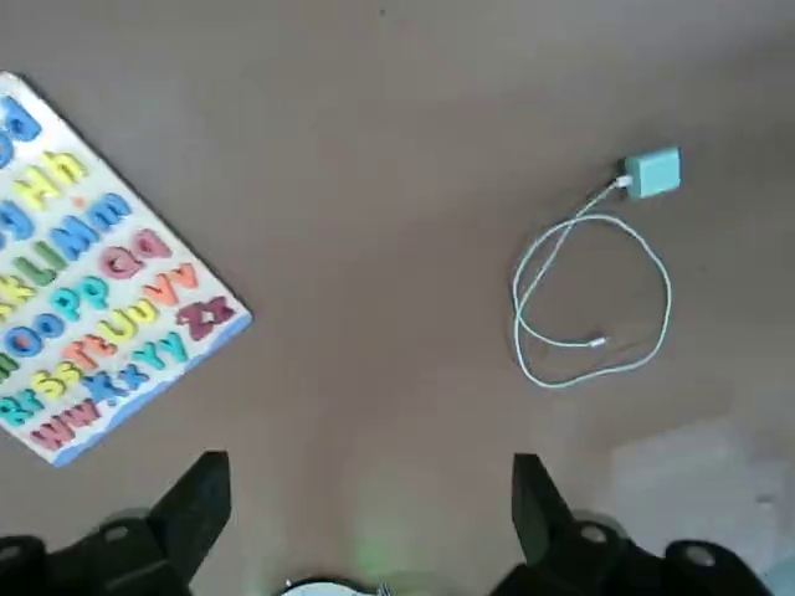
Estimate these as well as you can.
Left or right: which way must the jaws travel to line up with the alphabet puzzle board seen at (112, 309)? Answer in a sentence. To grasp the alphabet puzzle board seen at (112, 309), the jaws have to slide left.
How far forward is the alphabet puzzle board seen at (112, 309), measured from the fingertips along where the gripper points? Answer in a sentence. Counting only the direction the gripper points, the alphabet puzzle board seen at (112, 309) is ahead of the jaw tips by 33.4 centimeters.
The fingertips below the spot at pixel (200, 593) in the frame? No.
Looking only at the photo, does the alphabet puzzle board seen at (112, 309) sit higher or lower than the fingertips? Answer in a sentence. In the photo, the alphabet puzzle board seen at (112, 309) appears higher than the fingertips.
